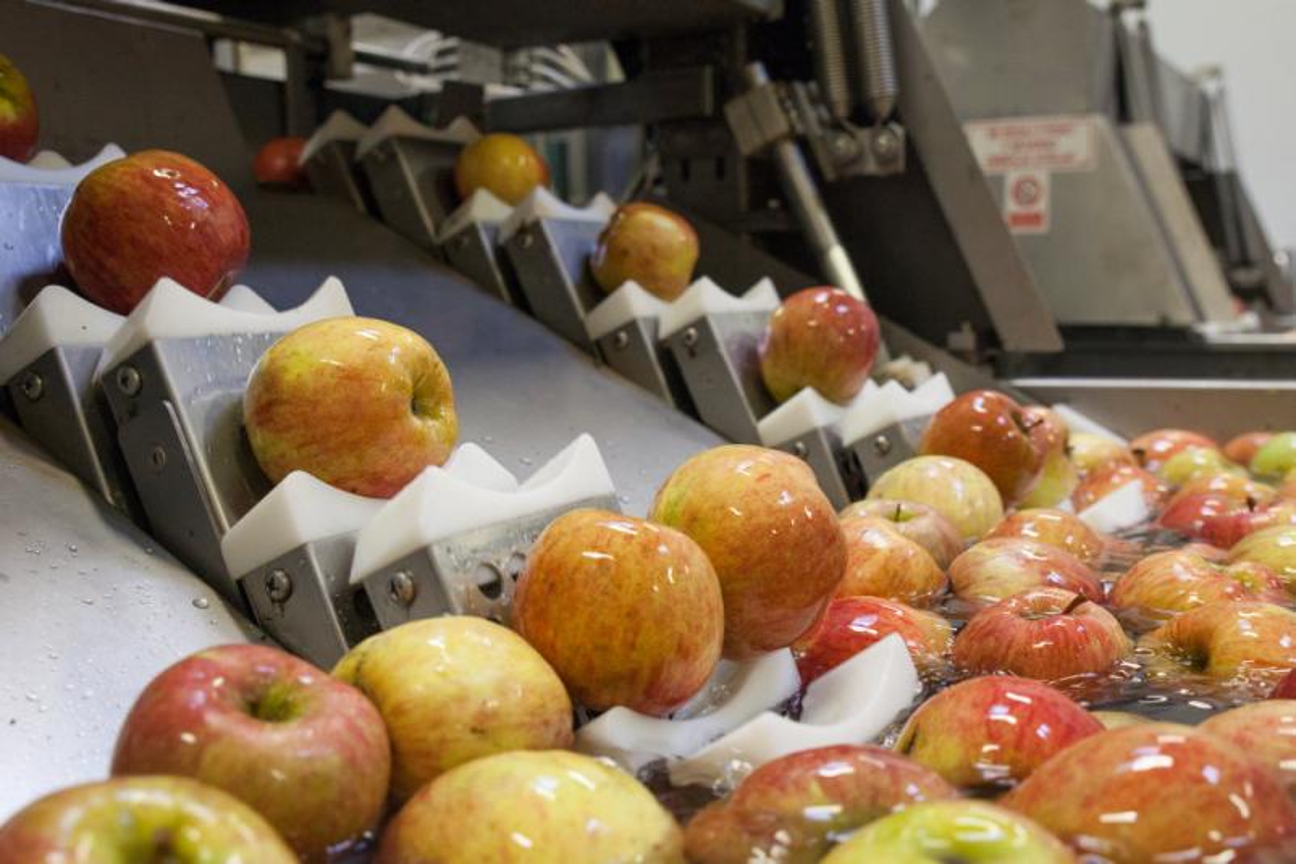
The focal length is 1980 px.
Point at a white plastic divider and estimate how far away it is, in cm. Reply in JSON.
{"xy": [474, 503], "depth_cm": 73.0}
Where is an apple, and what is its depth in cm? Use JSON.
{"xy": [456, 695], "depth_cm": 62.2}
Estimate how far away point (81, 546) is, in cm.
75.0
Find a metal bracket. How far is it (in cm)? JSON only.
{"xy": [464, 570], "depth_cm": 71.5}
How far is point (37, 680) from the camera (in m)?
0.675
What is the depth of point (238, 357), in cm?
80.6
